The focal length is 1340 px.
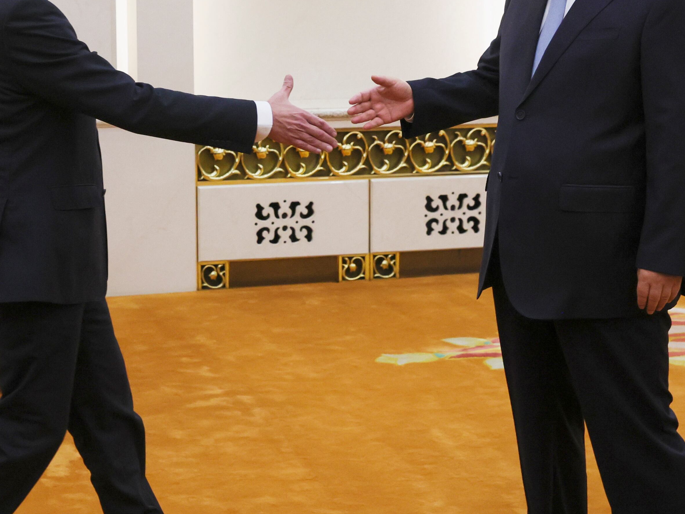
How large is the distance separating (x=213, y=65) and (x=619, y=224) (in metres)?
4.88

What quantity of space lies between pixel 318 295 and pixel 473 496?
3033 millimetres

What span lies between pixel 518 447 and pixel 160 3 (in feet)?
13.0

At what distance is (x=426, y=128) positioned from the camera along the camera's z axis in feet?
9.82

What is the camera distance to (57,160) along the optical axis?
2663 mm

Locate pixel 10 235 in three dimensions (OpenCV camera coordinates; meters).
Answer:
(-0.65, -0.04, 2.62)

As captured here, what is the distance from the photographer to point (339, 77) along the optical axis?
24.3 feet

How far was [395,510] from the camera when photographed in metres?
3.56

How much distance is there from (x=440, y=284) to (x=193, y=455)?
2997 millimetres

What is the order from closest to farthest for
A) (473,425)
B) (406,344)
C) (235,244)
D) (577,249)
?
1. (577,249)
2. (473,425)
3. (406,344)
4. (235,244)

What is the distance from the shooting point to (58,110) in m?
2.67

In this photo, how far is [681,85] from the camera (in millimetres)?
2513

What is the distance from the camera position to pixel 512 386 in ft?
9.37

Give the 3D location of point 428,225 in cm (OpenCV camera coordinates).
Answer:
(45, -17, 709)

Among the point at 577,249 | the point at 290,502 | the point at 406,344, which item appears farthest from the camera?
the point at 406,344

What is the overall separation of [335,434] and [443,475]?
20.4 inches

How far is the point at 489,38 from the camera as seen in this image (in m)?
7.49

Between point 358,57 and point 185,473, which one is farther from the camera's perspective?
point 358,57

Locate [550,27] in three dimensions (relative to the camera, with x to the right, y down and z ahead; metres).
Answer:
(0.42, -0.46, 2.69)

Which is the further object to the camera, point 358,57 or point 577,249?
point 358,57

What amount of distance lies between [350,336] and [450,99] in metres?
2.79

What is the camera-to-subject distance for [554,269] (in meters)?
2.60

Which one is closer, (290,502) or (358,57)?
(290,502)
